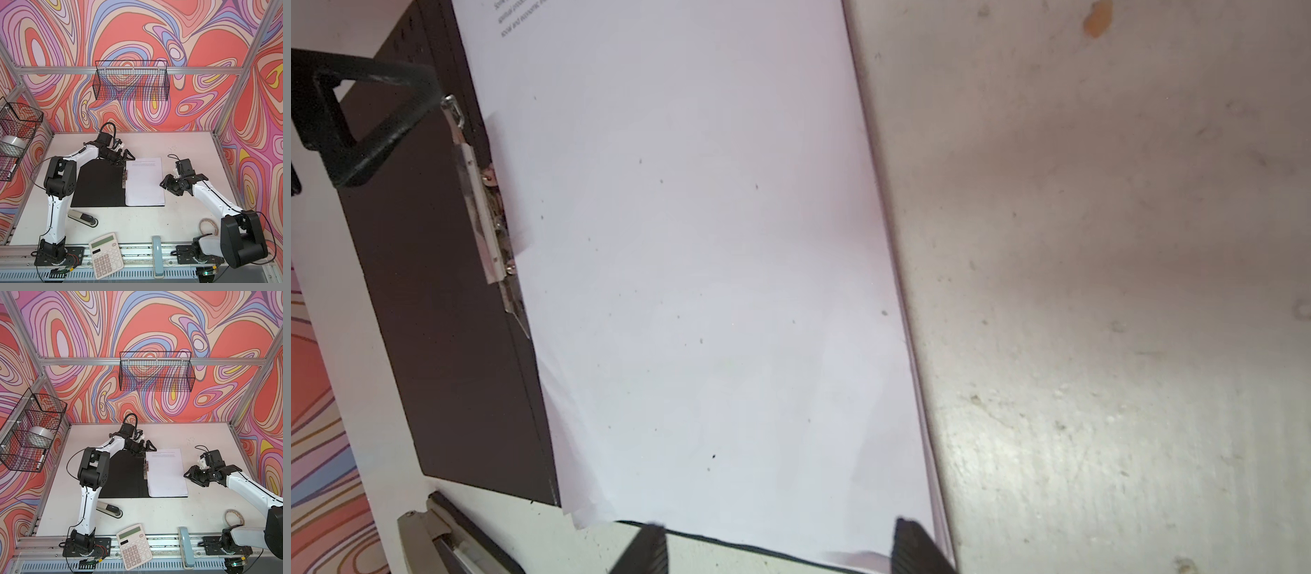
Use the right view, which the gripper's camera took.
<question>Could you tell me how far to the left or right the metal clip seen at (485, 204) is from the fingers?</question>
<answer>163 mm left.</answer>
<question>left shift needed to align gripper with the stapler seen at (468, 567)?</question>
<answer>Yep.</answer>
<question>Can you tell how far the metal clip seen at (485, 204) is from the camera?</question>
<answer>271 mm.</answer>
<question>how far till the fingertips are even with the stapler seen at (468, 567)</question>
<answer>182 mm.</answer>
